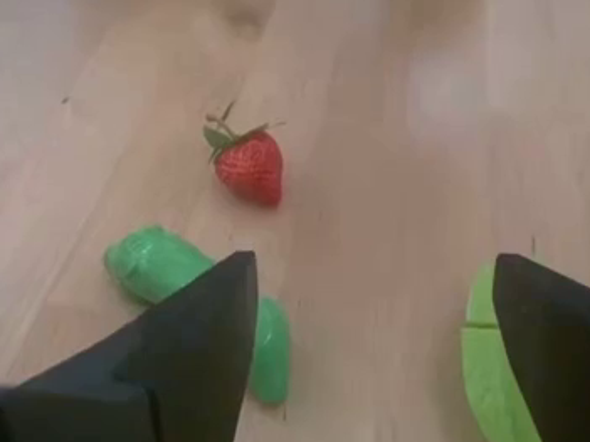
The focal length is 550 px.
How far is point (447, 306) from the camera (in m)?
0.239
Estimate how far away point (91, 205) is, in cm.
25.7
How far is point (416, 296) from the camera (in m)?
0.240
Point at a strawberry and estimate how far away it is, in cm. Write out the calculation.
Position in the image: (246, 155)
Endpoints: (216, 167), (278, 147)
Apparent size = sqrt((278 - 216)^2 + (167 - 147)^2) = 65 px
True size: about 3.0 cm
Depth = focal length * true size / apparent size = 550 * 3.0 / 65 = 25.4 cm
